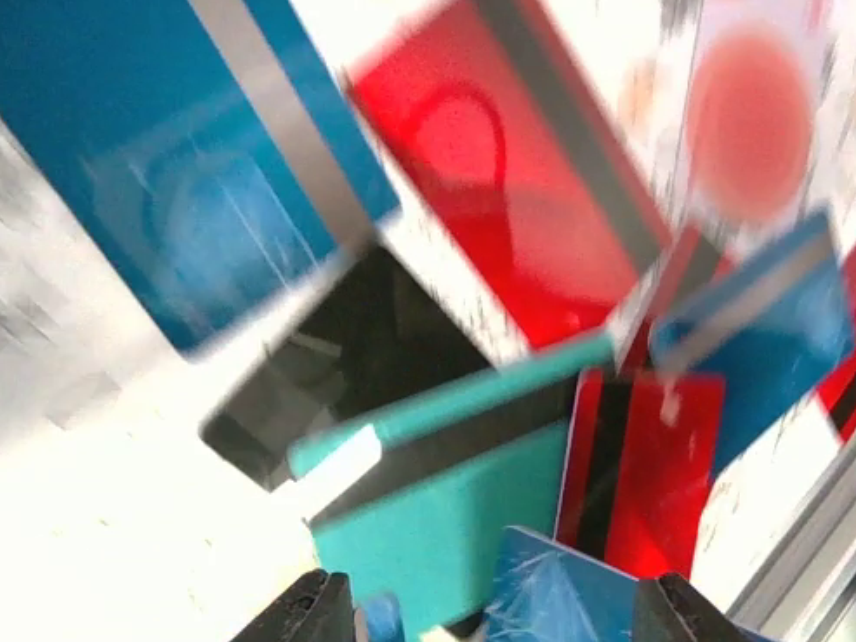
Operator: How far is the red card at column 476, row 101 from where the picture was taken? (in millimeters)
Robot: 164 mm.
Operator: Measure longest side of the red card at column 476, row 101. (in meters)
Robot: 0.082 m.
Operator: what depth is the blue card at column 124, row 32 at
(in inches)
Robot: 4.9 in.
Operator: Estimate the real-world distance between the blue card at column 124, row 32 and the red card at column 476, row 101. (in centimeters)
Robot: 7.0 cm.
